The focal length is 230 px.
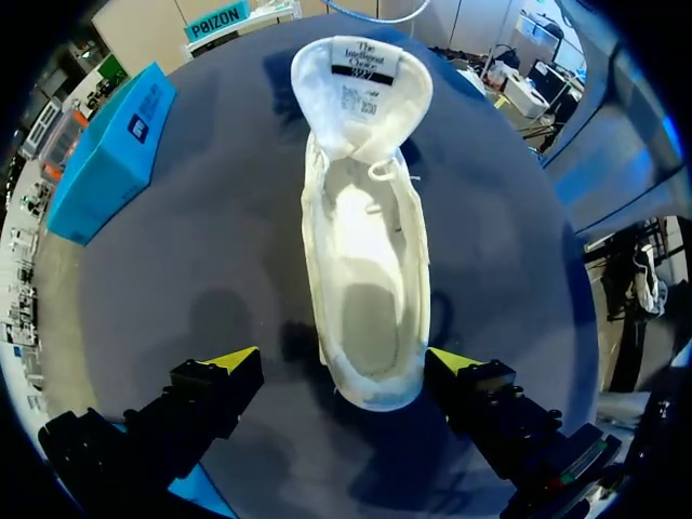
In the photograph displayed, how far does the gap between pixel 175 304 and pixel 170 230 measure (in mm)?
106

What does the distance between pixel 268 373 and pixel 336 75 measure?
0.257 m

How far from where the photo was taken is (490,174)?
0.246m

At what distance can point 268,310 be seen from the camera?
22.2cm

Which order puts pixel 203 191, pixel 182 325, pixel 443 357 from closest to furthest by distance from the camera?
pixel 443 357
pixel 182 325
pixel 203 191

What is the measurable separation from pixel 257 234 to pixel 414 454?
0.305 metres

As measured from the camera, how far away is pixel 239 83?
32.4 cm

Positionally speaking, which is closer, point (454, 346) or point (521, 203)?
point (454, 346)

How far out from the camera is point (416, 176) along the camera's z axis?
248 mm

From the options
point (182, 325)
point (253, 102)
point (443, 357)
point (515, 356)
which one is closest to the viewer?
point (443, 357)

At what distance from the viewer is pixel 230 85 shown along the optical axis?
32.6cm

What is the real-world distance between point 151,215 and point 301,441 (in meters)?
0.379

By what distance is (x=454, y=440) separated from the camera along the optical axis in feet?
0.580

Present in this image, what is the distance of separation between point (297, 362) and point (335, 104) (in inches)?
8.70

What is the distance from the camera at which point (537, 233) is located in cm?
22.5

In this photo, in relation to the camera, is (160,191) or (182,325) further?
(160,191)

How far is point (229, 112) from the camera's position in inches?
11.77

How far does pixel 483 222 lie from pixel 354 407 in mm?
250

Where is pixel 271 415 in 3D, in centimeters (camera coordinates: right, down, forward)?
(-7.7, 16.0, 19.6)

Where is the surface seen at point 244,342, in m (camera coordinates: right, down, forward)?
(-0.105, 0.081, 0.215)

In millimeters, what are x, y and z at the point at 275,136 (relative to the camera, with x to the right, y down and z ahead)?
(-97, -179, 274)

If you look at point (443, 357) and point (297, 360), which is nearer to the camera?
point (443, 357)

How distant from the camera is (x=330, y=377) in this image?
20.4 cm
